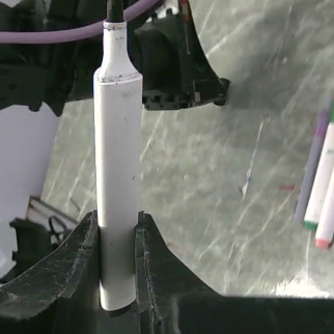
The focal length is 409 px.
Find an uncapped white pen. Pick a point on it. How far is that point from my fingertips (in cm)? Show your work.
Where the fingertips would meet: pixel (118, 223), depth ≈ 14.9 cm
Uncapped white pen: pixel (117, 134), depth ≈ 11.2 cm
Forward = object depth − fingertip depth = 11.2 − 14.9 = -3.7 cm
Right of the fingertips ≈ 0.1 cm
Down from the fingertips ≈ -2.9 cm
Distance = √(forward² + right² + down²) = √((-3.7)² + 0.1² + (-2.9)²) = 4.7 cm
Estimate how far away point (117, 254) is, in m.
0.129
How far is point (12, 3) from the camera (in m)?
0.781
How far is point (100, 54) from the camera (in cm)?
31.5
